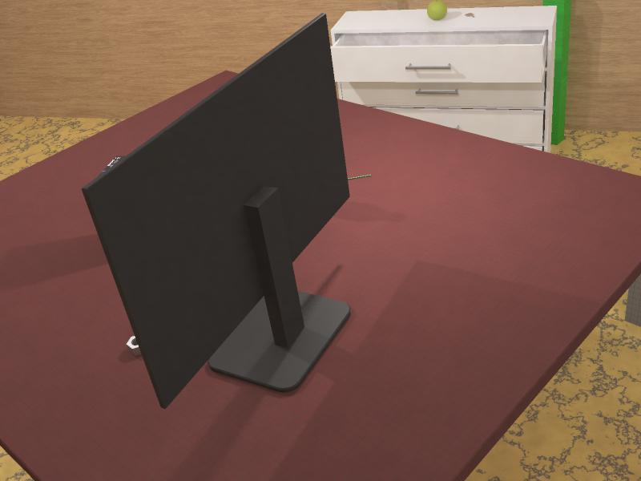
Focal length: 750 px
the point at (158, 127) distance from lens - 2.02 m
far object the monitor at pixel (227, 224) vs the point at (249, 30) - The point at (249, 30)
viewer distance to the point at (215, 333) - 1.07 m
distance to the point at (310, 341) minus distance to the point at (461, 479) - 0.22 m
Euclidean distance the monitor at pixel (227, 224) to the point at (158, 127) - 1.05 m
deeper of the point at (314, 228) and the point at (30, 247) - The point at (30, 247)
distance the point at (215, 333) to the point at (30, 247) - 0.71 m
